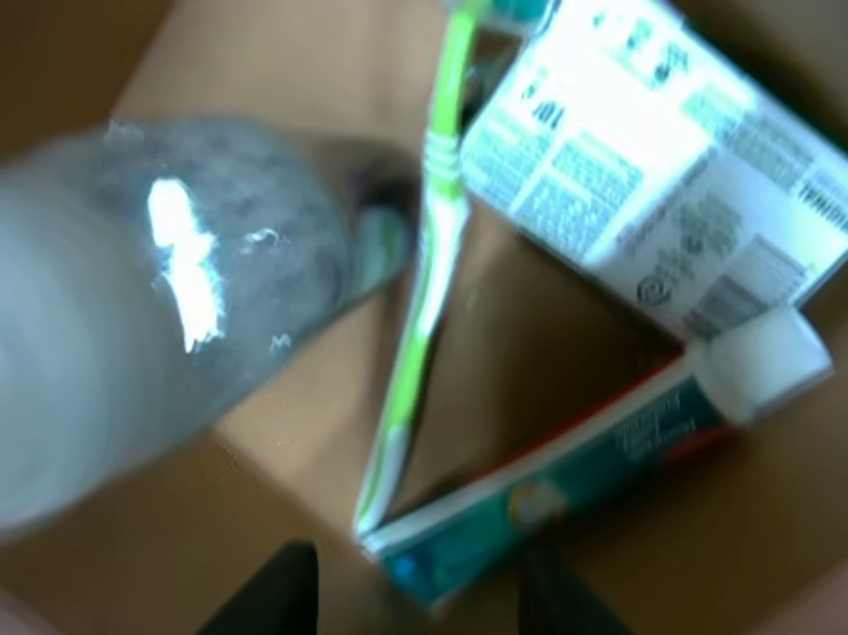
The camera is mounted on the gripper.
Prompt: How far forward until the jaws are level with the white printed packet at <668, 165>? Tell me briefly.
Response: Approx. 6.9 centimetres.

Prompt: Operator question: how far should I jog the arm left/right and up/down to center on the white printed packet at <668, 165>? Answer in a sentence.
Response: Translate 5.5 centimetres to the right and 4.8 centimetres up.

Prompt: Determine if the end effector, advanced 4 centimetres along its pointing direction, would still be short of the toothpaste tube at <605, 451>. (Y/N)
Response: Y

Prompt: how much do we shift the wrist sideways to center the fingers on the toothpaste tube at <605, 451>
Tell me briefly.
Response: About 4.8 centimetres to the right.

Prompt: Does the TCP fall short of the green toothbrush at <423, 288> after 5.5 centimetres along its heading? (Y/N)
Response: Y

Prompt: Across and up/down, how far is the green toothbrush at <423, 288> from where the TCP is pointing? Tell me briefly.
Response: 0.1 centimetres to the right and 1.2 centimetres up, roughly.

